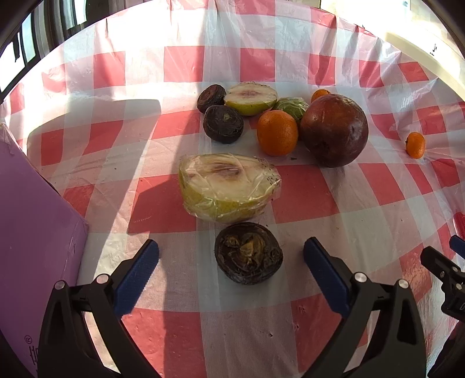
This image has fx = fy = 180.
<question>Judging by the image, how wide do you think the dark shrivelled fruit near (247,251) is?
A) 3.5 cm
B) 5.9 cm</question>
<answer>A</answer>
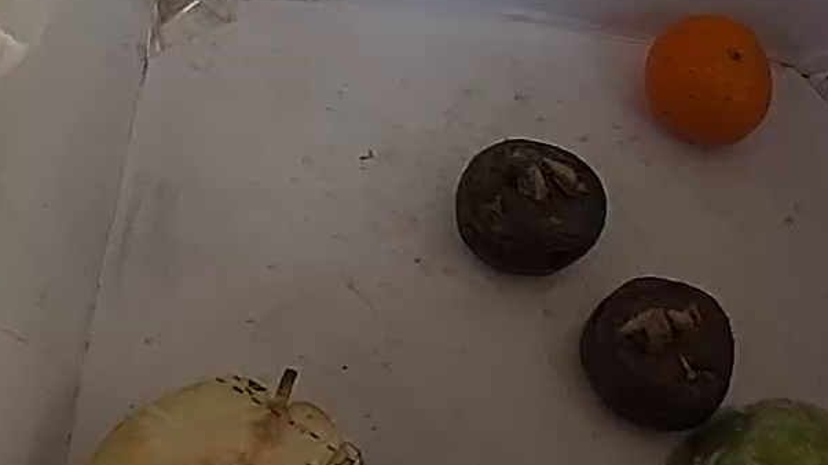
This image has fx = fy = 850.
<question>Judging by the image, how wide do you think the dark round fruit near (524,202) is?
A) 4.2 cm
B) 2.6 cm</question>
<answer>A</answer>
